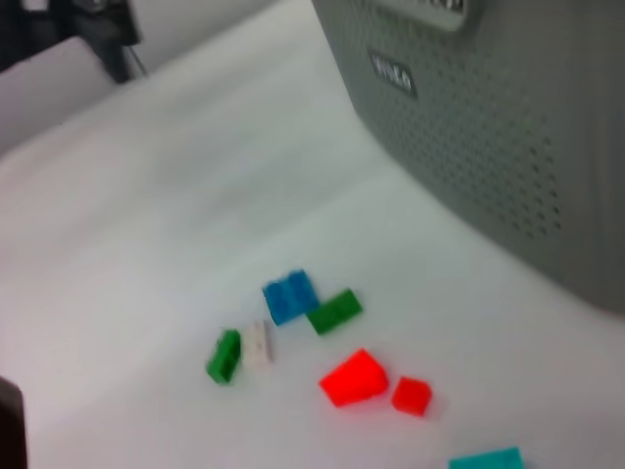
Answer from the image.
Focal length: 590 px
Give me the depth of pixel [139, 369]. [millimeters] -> about 397 mm
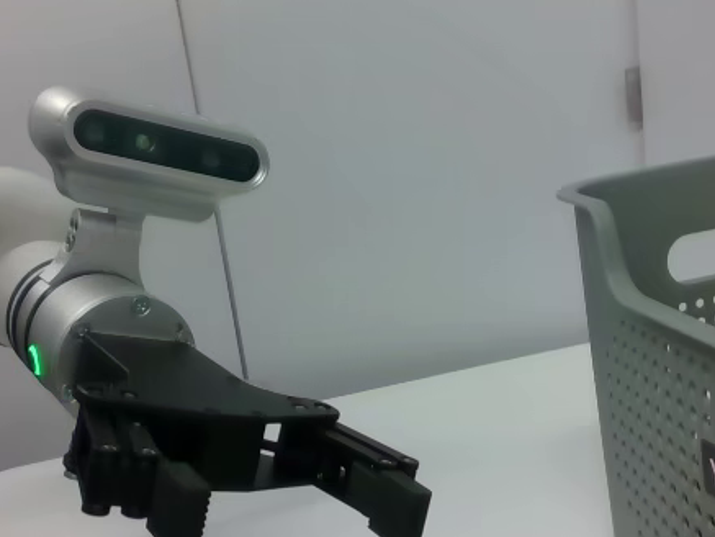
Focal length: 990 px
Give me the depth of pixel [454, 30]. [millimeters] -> about 832 mm
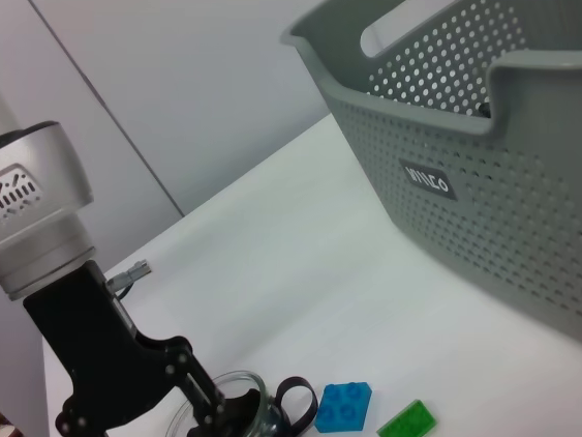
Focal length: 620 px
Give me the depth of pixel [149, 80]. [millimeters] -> about 825 mm
